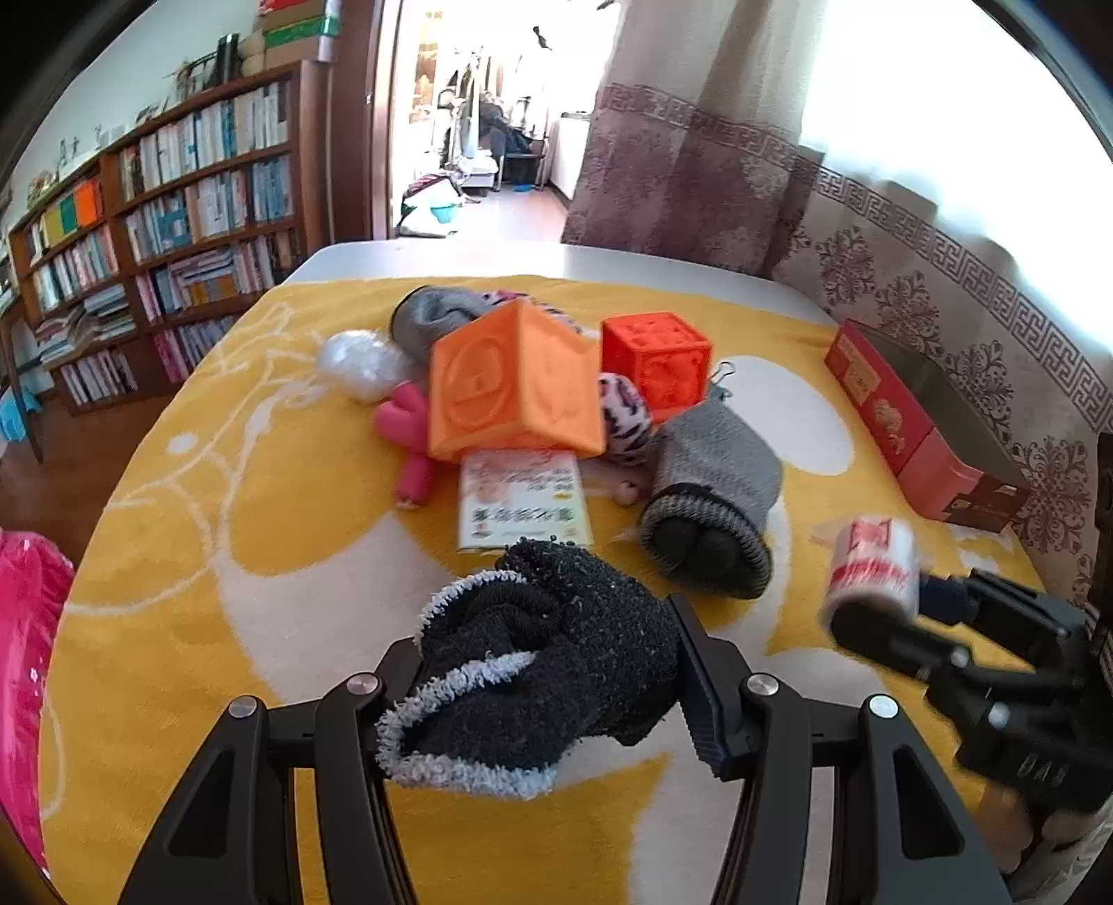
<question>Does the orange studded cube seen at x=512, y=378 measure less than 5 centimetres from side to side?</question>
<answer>nope</answer>
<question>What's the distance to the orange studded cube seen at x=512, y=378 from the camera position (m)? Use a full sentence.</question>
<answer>Along the camera's viewing axis, the orange studded cube seen at x=512, y=378 is 0.147 metres out.</answer>
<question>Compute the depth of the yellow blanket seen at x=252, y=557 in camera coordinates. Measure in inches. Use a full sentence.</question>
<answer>Along the camera's viewing axis, the yellow blanket seen at x=252, y=557 is 6.3 inches out.</answer>
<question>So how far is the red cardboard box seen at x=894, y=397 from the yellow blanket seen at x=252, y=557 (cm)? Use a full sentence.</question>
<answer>The red cardboard box seen at x=894, y=397 and the yellow blanket seen at x=252, y=557 sit about 46.2 centimetres from each other.</answer>
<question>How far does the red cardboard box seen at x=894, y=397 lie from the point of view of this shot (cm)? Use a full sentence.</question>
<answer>The red cardboard box seen at x=894, y=397 has a depth from the camera of 28.2 centimetres.</answer>
